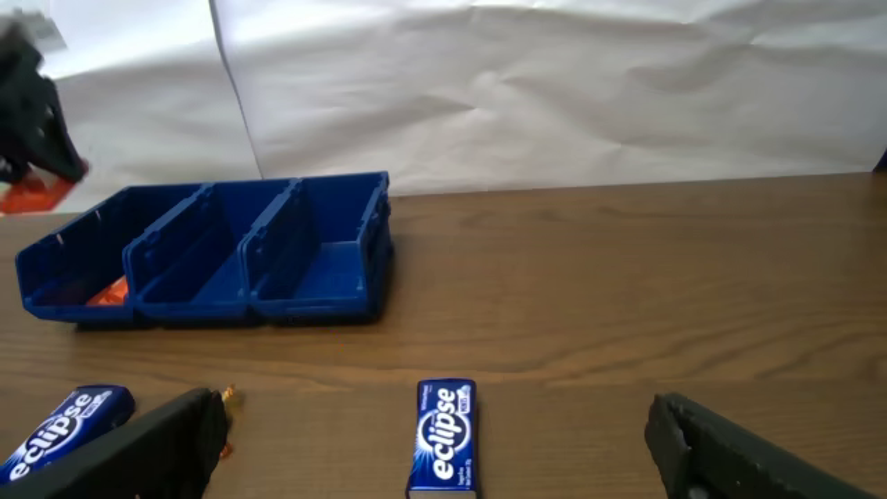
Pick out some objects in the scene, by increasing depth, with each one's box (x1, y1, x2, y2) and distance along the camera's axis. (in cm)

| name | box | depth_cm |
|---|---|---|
| blue eclipse mint tin | [406, 378, 478, 499] | 23.9 |
| blue eclipse mint tin | [0, 385, 134, 485] | 29.5 |
| blue plastic bin | [17, 172, 392, 324] | 42.7 |

